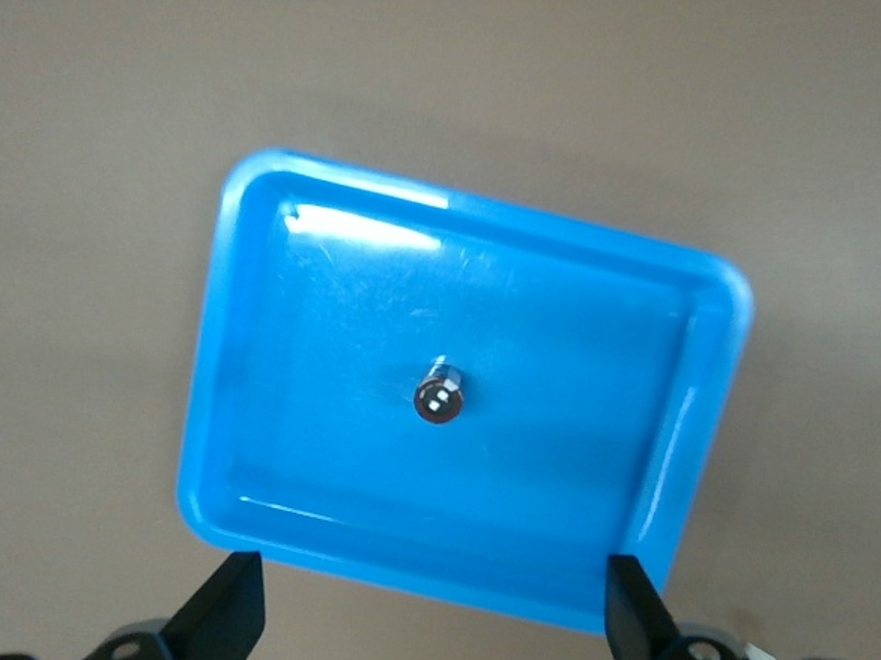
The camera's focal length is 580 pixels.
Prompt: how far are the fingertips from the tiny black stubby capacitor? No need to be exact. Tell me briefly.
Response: 20 centimeters from the fingertips.

